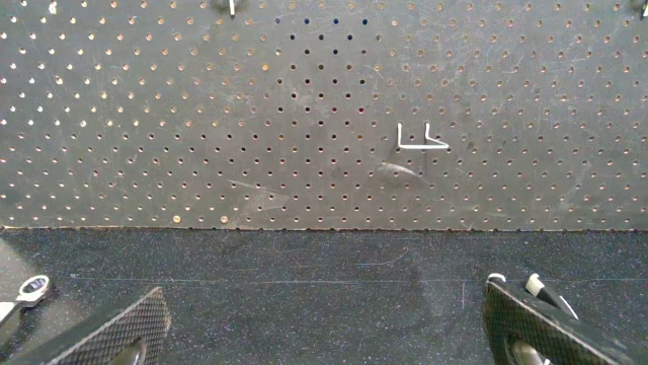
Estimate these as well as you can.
Depth of pixel <230, 55> from the viewer?
29.9 centimeters
Camera-to-pixel <236, 104> range?
31.5 centimeters
Can you tell how far pixel <172, 247> is from the camera?
33.9 centimeters
